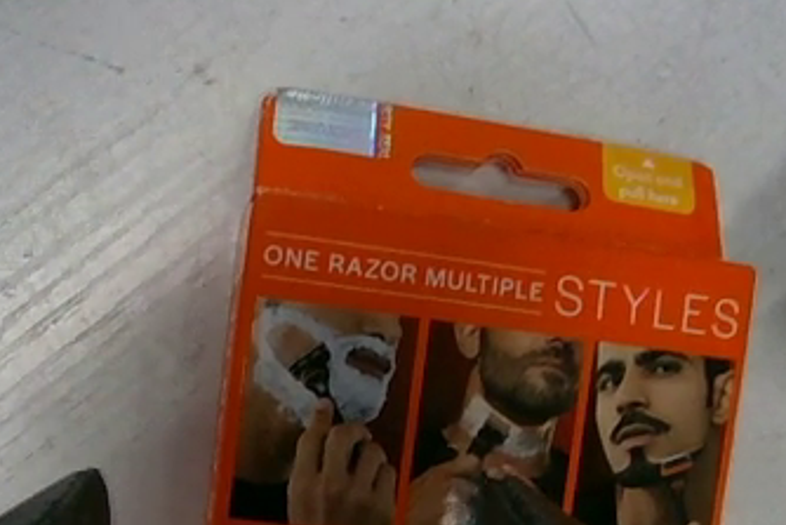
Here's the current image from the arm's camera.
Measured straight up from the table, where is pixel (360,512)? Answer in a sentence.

It's 2.6 centimeters up.

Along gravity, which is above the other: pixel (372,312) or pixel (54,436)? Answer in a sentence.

Pixel (372,312) is higher.

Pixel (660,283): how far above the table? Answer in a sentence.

It's 2.4 centimeters up.

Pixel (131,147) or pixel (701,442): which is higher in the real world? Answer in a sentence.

It's pixel (701,442).

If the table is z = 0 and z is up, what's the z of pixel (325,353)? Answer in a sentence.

It's 2.5 centimeters up.

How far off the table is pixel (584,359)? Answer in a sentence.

Its height is 2.5 centimeters.

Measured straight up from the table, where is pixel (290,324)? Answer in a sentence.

It's 2.5 centimeters up.

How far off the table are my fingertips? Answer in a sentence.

The drop is 4.2 centimeters.

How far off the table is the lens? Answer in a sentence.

The camera is at 18.8 centimeters.

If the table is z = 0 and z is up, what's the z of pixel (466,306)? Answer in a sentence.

Its height is 2.5 centimeters.

